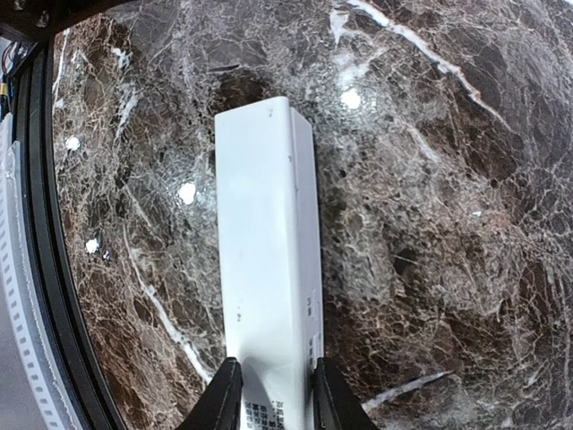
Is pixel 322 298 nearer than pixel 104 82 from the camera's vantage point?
Yes

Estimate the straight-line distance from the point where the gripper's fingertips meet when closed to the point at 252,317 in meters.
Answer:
0.021

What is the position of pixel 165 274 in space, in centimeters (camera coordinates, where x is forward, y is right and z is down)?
(13.8, -5.4, 2.8)

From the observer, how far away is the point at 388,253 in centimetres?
10.7

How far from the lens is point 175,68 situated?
0.483ft

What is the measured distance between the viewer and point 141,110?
0.152 m

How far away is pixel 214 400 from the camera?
0.067m

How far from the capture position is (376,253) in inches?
4.25

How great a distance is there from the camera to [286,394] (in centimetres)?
8.8

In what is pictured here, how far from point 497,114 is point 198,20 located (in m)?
0.158

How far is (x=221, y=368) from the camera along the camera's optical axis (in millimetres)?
83

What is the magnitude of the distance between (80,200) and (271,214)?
0.467ft

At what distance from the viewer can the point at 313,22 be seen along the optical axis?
123 mm

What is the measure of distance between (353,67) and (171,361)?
15.9cm

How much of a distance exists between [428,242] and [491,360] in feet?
0.181

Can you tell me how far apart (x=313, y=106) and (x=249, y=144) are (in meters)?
0.040

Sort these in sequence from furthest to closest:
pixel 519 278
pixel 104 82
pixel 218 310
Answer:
pixel 104 82, pixel 218 310, pixel 519 278

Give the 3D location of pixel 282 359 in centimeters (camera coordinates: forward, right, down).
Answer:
(8.9, 0.1, 4.5)

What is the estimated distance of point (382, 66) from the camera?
112mm

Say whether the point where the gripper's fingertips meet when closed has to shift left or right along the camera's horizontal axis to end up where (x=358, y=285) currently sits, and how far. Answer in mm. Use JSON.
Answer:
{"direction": "right", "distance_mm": 29}

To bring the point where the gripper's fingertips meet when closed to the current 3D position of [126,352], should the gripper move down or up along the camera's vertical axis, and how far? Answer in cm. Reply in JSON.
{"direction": "down", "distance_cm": 2.4}

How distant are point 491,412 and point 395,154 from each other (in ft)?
0.371

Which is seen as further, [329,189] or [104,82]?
[104,82]

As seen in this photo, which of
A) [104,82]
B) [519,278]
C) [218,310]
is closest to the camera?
[519,278]

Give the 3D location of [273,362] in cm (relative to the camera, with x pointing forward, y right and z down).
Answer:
(9.0, -0.1, 4.6)

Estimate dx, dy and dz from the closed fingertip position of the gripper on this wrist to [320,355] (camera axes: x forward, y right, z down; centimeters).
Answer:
(1.0, 1.5, -0.1)

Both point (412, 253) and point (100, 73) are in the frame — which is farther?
point (100, 73)
